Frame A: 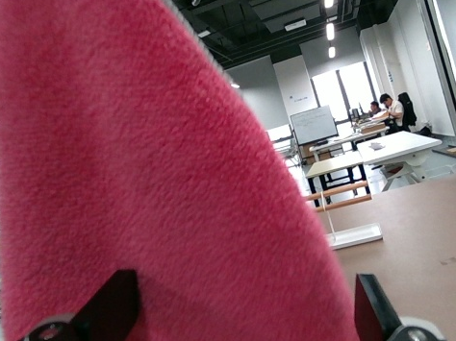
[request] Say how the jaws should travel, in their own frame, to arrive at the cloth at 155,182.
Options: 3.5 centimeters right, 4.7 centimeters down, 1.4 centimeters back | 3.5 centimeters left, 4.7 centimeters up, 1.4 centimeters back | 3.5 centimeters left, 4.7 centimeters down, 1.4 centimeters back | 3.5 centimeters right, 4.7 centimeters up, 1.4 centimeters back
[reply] 3.5 centimeters left, 4.7 centimeters up, 1.4 centimeters back
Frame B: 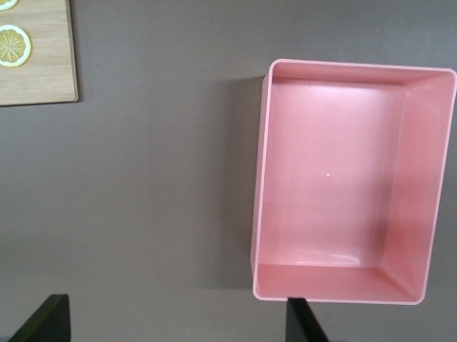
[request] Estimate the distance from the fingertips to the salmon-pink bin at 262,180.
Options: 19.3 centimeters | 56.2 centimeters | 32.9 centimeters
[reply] 32.9 centimeters
